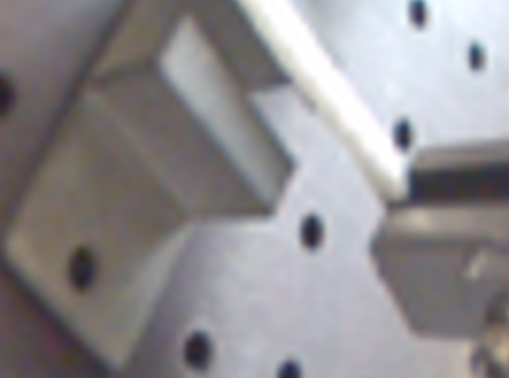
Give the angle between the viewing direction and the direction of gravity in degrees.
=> approx. 37°
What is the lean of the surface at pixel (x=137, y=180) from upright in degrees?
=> approx. 87°
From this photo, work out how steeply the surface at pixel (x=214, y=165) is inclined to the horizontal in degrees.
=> approx. 87°
